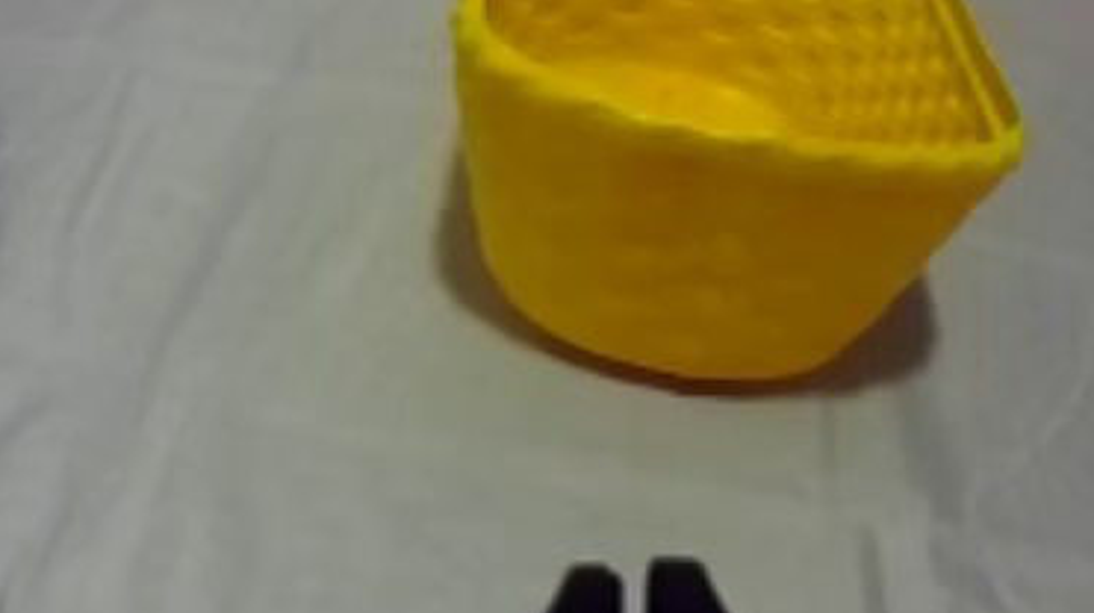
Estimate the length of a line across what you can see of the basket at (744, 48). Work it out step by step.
Physical size ≈ 15.7 cm
Edge pixels: (455, 43), (973, 204)
Size in pixels = √((973 − 455)² + (204 − 43)²) = 542 px
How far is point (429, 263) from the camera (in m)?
0.389
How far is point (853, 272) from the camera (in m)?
0.343
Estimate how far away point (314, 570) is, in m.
0.297
